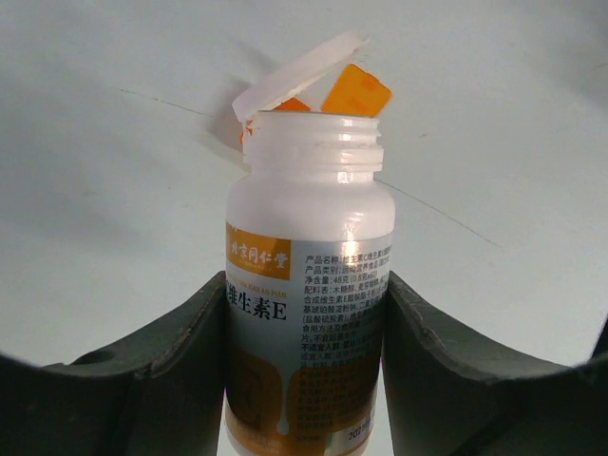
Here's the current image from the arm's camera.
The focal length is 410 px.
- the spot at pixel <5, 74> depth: 24.0 cm
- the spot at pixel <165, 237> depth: 24.7 cm
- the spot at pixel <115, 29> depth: 24.6 cm
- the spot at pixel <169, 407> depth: 7.6 cm
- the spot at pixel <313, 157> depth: 10.0 cm
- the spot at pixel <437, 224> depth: 26.5 cm
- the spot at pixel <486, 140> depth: 26.9 cm
